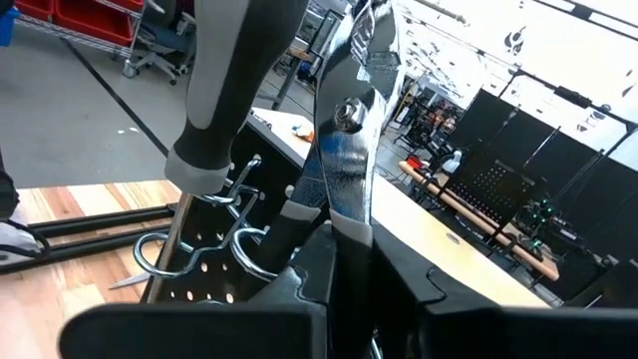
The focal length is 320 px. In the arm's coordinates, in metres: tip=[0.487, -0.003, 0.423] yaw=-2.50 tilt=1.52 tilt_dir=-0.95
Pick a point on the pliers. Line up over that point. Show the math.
Pliers: at (349, 111)
Going straight down, the gripper lands: below the picture
Offset right in the picture ≈ -0.019 m
Offset up in the picture ≈ 0.002 m
Picture right, in the arm's axes = (cos(yaw), sin(yaw)) = (cos(-2.50), sin(-2.50)) = (-0.801, -0.598)
Picture up, in the arm's axes = (-sin(yaw), cos(yaw)) = (0.598, -0.801)
Move = offset right × picture right + offset up × picture up = -0.019 × (-0.801, -0.598) + 0.002 × (0.598, -0.801) = (0.016, 0.010) m
Target = tip + move = (0.487, -0.003) + (0.016, 0.010) = (0.503, 0.007) m
Distance to move = √(0.016² + 0.010²) = 0.019 m
Lined up to begin with (within 0.02 m)? 0.019 < 0.02, so yes
